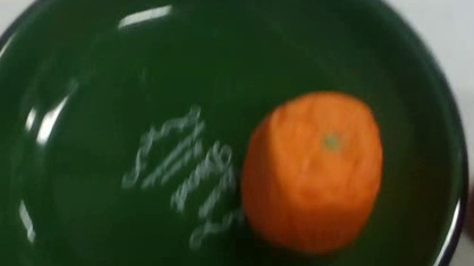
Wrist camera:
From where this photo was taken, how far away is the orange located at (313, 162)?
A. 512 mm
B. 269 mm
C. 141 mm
B.

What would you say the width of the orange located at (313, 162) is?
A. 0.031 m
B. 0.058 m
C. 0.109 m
B.

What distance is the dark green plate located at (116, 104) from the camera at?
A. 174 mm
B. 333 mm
B.

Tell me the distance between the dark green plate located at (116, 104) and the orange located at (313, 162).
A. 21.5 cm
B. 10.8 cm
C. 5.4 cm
B.

